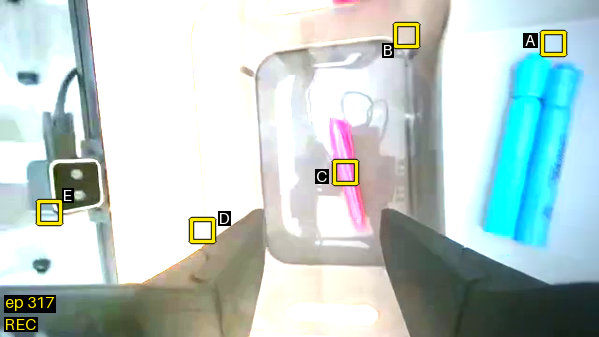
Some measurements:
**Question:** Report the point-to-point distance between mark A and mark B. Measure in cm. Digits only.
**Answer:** 9.5

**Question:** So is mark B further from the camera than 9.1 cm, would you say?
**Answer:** Yes

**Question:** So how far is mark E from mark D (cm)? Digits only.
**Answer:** 11.8

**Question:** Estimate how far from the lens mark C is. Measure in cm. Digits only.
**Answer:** 23.0

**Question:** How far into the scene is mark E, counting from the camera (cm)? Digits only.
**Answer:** 23.6

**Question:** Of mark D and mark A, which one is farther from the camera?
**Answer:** mark D

